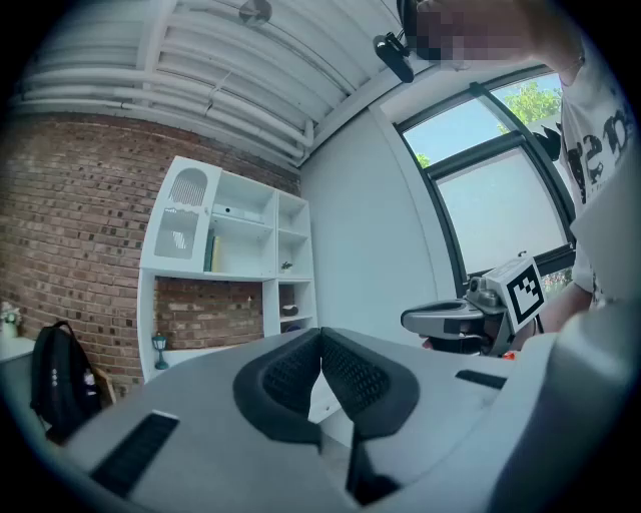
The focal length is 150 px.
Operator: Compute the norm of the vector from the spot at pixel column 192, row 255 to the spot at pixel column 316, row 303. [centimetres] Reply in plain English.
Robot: Straight-line distance, the spot at pixel column 192, row 255 to the spot at pixel column 316, row 303: 96.3 cm.
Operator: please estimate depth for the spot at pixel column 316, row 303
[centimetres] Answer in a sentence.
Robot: The spot at pixel column 316, row 303 sits 125.2 cm from the camera.
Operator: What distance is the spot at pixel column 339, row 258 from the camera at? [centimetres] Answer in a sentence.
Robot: The range from the camera to the spot at pixel column 339, row 258 is 117.8 cm.
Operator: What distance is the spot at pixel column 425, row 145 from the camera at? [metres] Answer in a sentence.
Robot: The estimated depth of the spot at pixel column 425, row 145 from the camera is 0.866 m.
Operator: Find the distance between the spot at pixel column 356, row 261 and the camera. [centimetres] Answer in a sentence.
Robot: The estimated depth of the spot at pixel column 356, row 261 from the camera is 106.7 cm.
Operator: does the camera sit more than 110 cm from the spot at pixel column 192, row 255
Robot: No.
